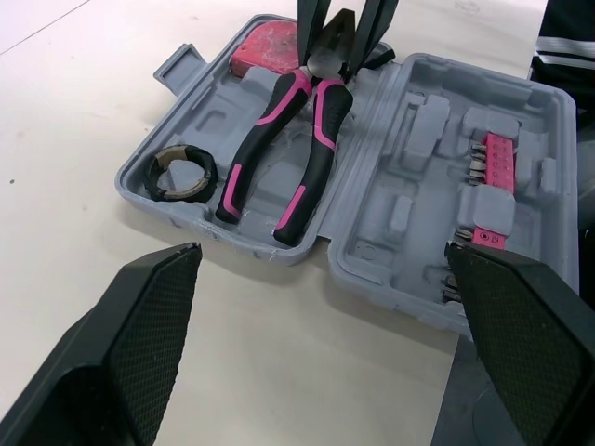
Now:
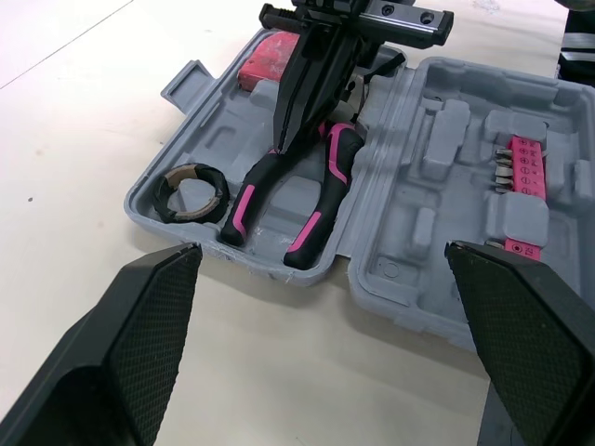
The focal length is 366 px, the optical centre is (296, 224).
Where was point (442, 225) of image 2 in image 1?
[417, 213]
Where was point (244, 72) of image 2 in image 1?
[235, 58]
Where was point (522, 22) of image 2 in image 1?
[505, 24]
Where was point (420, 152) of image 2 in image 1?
[401, 144]
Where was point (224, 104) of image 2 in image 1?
[215, 88]
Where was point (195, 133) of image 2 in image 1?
[186, 115]
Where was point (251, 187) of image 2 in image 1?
[239, 166]
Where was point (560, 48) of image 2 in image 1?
[535, 52]
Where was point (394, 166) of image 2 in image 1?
[376, 156]
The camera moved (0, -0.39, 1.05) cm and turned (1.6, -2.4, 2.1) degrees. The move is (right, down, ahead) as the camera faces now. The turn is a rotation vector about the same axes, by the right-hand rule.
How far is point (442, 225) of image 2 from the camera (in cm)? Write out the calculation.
Same point in image 1: (417, 213)
Lens distortion: small
With the camera's turn undone = (417, 213) rotated by (-1.6, 2.4, -2.1) degrees = (434, 218)
Parallax in x = 434 - 442 = -8 px, too small to triangulate
Depth ~ 18.8 cm
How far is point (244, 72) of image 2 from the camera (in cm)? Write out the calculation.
Same point in image 1: (235, 58)
Lens distortion: small
With the camera's turn undone = (235, 58) rotated by (-1.6, 2.4, -2.1) degrees = (246, 73)
Parallax in x = 246 - 244 = 2 px, too small to triangulate
Depth ~ 26.0 cm
